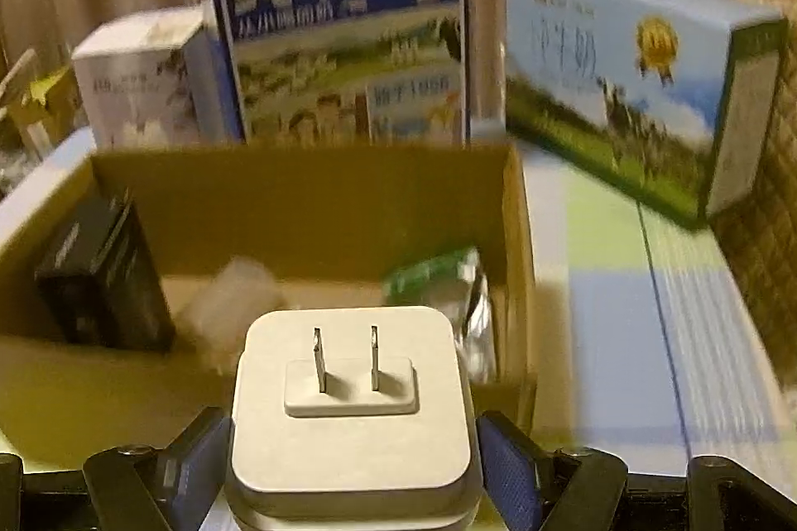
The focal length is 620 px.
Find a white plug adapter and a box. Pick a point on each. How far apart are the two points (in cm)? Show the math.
White plug adapter: at (352, 451), depth ≈ 12.2 cm
Box: at (646, 77), depth ≈ 48.8 cm
Offset across the image ≈ 33.5 cm
Depth offset = 48.8 - 12.2 = 36.6 cm
Distance = sqrt(offset across the image^2 + depth offset^2) = sqrt(33.5^2 + 36.6^2) = 49.6 cm
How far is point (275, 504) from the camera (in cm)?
11.8
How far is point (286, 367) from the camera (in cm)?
13.5
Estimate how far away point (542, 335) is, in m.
0.442
